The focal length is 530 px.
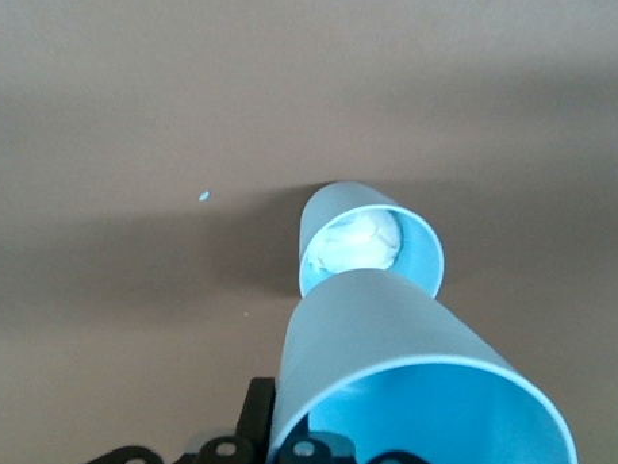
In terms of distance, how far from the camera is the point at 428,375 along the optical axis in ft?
0.627

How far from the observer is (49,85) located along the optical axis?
0.297 meters

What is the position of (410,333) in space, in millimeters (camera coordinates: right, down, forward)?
(25, 25, 128)

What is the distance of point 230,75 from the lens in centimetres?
30.7

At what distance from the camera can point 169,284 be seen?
350mm

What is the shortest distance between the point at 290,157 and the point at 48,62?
0.484ft

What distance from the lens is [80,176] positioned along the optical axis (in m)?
0.317

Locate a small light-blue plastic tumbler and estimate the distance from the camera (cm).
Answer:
(415, 407), 19.0 cm

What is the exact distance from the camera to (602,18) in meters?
0.322

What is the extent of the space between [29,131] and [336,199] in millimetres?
183

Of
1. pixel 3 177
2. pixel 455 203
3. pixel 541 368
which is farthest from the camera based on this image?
pixel 541 368

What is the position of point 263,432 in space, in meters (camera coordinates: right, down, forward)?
(-0.012, 0.050, 0.131)

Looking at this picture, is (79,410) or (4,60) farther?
(79,410)

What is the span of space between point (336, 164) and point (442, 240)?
0.095 m

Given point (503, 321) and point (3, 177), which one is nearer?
point (3, 177)

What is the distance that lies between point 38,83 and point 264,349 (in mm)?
224

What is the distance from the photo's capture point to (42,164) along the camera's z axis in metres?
0.312

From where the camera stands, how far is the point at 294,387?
13.1cm
